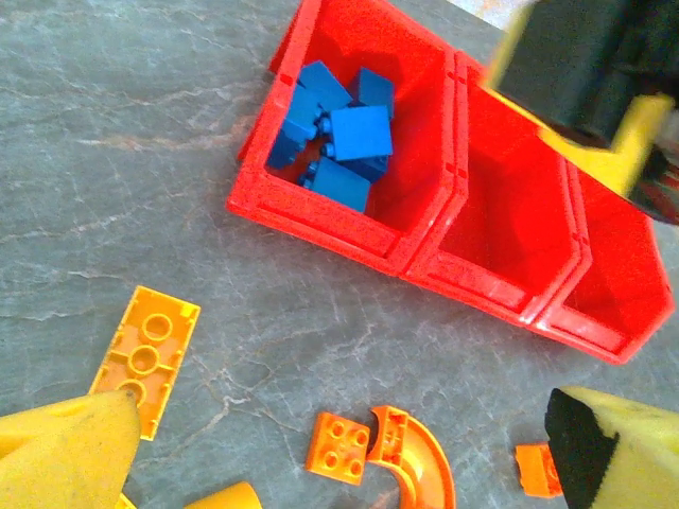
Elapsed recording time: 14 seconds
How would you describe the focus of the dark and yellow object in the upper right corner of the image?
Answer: Blurred and out of focus
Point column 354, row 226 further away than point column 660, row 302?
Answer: No
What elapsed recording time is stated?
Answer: 14 seconds
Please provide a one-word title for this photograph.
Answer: Sorting
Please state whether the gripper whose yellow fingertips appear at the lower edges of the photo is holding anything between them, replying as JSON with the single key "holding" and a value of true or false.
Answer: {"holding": false}
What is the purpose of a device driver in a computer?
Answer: A device driver enables the operating system to communicate with a particular piece of hardware.
